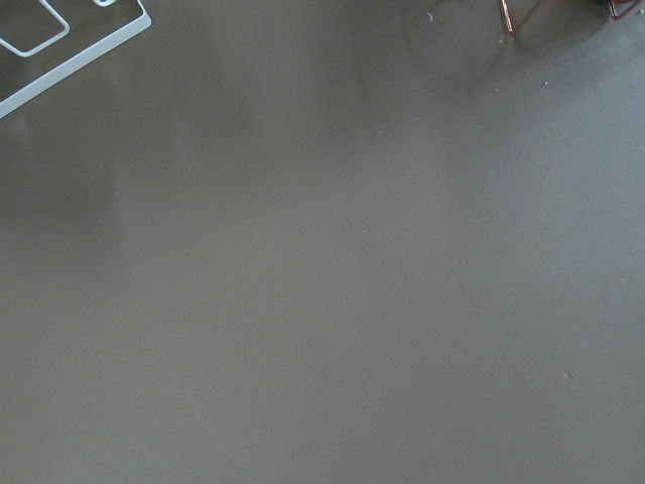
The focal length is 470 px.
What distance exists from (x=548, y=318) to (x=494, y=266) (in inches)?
2.22

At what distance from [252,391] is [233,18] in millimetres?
291

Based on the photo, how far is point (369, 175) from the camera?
36.4 centimetres

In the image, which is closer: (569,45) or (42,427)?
(42,427)

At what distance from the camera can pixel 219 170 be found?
36.3 centimetres

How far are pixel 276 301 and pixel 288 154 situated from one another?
4.49 inches

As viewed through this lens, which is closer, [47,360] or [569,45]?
[47,360]

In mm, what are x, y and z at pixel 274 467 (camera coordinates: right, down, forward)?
(-36, 164, 346)

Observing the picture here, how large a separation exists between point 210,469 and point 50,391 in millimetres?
132

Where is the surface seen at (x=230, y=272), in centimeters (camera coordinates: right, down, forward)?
(-7.1, 2.1, 35.7)

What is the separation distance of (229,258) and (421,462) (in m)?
0.209

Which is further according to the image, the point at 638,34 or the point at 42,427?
the point at 638,34

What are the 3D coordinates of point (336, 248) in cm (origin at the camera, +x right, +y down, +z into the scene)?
(1.0, 0.3, 35.9)

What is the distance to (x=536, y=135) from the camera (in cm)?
36.8

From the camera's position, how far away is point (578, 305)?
35.9 centimetres

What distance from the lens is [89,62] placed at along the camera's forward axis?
36.8 cm

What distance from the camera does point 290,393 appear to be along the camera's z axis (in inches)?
13.79

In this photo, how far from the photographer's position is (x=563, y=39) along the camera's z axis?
14.75 inches

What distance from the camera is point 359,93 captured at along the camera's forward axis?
0.369m

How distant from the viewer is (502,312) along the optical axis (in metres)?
0.357

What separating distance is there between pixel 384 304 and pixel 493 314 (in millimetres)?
83
